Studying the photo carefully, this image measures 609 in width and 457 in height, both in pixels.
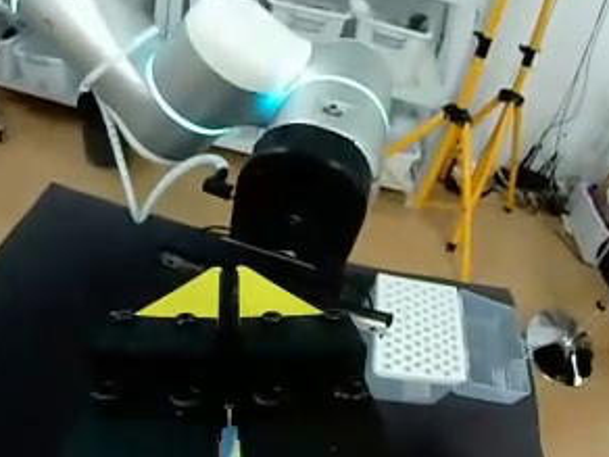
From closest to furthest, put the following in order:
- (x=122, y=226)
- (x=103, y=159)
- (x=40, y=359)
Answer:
(x=40, y=359), (x=122, y=226), (x=103, y=159)

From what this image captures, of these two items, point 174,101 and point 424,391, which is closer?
point 174,101

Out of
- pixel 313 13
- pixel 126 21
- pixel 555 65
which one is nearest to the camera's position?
pixel 126 21

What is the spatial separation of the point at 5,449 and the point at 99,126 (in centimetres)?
150.2

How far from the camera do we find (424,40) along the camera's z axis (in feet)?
4.719

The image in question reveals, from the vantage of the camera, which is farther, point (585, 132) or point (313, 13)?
point (585, 132)

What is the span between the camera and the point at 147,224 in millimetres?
552

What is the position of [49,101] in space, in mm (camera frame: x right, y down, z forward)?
(-1293, -597, 1894)

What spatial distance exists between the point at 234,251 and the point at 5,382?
310mm

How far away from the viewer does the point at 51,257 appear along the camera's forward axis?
1.539 ft

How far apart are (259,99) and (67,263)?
0.314m

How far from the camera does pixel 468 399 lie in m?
0.469

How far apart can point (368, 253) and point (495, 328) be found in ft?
4.042

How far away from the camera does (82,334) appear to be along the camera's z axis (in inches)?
16.44

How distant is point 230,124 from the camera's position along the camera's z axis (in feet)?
1.224

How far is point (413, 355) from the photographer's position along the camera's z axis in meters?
0.429

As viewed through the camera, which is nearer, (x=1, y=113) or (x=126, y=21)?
(x=126, y=21)

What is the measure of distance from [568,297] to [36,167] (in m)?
2.397

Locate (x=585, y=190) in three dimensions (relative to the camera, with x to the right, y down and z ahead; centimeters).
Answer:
(149.0, -8.8, 199.4)

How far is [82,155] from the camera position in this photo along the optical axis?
169.1cm

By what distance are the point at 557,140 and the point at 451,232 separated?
38.76 inches

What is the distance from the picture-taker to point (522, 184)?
228.6 centimetres

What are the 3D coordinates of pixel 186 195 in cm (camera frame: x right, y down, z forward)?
(-45.4, -12.3, 166.1)
